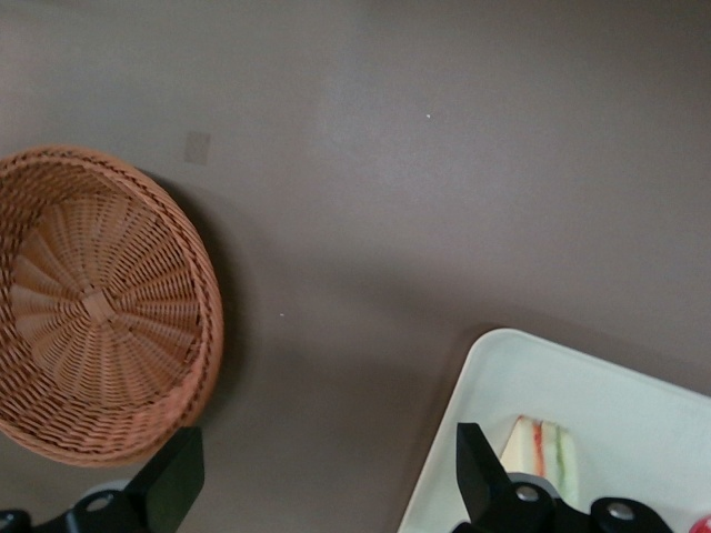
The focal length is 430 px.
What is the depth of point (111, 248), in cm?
41.4
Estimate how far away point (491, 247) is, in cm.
37.1
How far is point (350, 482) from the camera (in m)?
0.420
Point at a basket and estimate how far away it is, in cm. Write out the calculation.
Position in the image: (112, 308)
Opposite edges: (111, 157), (111, 465)
Apparent size = 465 - 157 = 308 px
Physical size ≈ 27.8 cm
Depth = focal length · physical size / apparent size = 430 · 27.8 / 308 = 38.8 cm
